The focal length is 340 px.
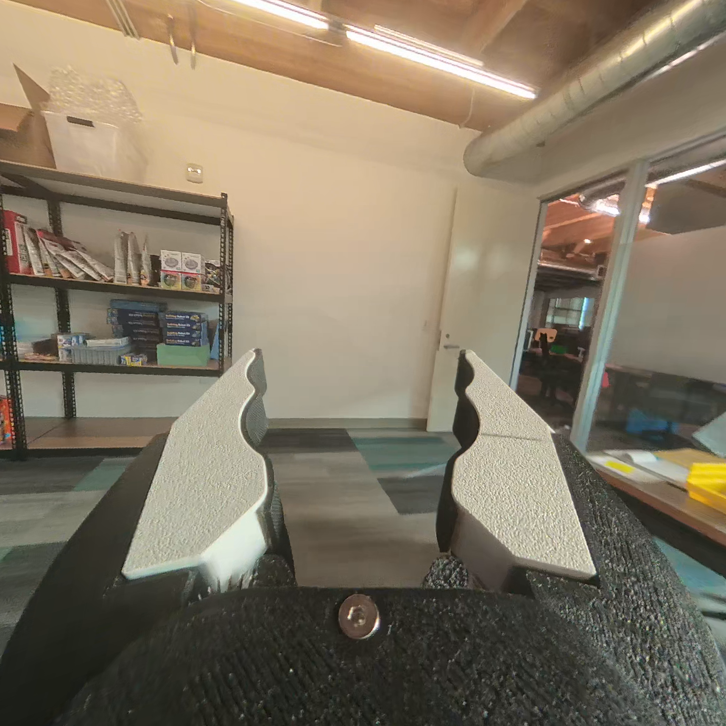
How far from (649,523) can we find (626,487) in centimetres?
12.7

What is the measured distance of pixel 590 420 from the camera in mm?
2851

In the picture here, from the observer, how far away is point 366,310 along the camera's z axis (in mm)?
3281

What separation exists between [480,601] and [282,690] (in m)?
0.030

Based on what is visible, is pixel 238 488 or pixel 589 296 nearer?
pixel 238 488

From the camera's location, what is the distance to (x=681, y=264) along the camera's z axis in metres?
2.348

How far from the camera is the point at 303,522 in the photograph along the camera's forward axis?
1.840m

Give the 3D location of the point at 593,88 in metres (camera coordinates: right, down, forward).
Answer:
(1.358, -1.609, 2.110)

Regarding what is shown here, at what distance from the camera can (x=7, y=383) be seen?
2.084m

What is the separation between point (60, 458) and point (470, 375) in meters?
3.032

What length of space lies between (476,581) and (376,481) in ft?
8.044

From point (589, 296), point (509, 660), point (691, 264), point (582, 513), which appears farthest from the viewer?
point (589, 296)

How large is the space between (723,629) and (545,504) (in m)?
2.260

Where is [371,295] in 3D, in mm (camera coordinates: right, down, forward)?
(83, -624, 3266)

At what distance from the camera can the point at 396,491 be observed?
7.445 ft

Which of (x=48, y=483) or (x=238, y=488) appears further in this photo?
(x=48, y=483)

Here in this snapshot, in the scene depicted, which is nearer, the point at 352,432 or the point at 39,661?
the point at 39,661

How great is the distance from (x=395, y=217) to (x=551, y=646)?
11.343 feet

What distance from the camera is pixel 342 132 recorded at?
9.806 ft

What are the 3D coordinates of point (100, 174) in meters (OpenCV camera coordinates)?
(-1.641, -1.165, 2.195)

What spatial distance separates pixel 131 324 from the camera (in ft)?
8.421

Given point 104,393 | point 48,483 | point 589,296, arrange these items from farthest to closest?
point 589,296, point 104,393, point 48,483

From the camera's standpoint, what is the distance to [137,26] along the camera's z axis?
249.7 cm
